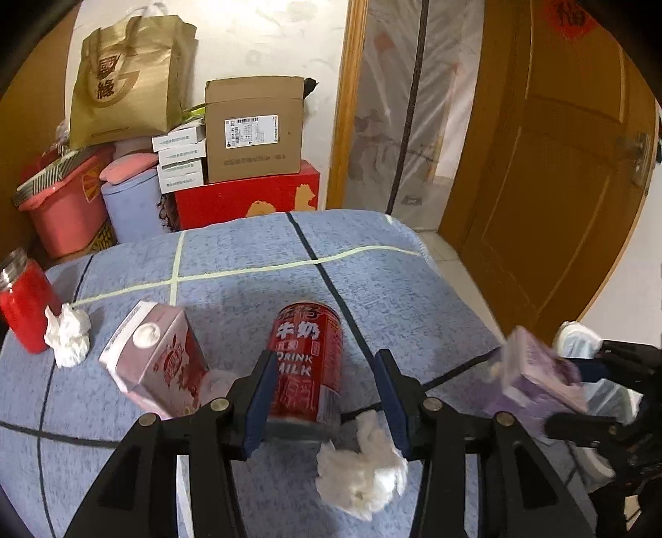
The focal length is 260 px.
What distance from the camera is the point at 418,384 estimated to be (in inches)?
3.51

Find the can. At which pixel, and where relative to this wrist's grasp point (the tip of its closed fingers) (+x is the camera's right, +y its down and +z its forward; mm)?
[307,364], offset (-11, 6, 3)

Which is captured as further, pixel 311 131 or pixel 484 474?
pixel 311 131

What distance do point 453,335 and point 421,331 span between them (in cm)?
3.3

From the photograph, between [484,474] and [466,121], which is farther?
[466,121]

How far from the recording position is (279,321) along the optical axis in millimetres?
165

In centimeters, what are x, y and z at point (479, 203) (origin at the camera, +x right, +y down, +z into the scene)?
(77.7, -43.8, 108.7)

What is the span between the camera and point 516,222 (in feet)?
2.734

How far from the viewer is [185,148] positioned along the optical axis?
1.501ft

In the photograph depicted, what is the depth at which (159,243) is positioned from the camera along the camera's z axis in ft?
0.928

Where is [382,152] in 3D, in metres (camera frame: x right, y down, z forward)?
(0.261, -0.660, 1.080)

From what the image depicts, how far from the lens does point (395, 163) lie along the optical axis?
114.0 cm

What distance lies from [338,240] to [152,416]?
0.278 meters

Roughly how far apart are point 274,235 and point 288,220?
44 millimetres

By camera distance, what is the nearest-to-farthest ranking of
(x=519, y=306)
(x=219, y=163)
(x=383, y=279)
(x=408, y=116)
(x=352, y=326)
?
(x=352, y=326) < (x=383, y=279) < (x=219, y=163) < (x=519, y=306) < (x=408, y=116)

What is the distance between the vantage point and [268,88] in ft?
1.462

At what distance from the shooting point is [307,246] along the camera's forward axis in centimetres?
30.2

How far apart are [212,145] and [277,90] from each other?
0.668ft
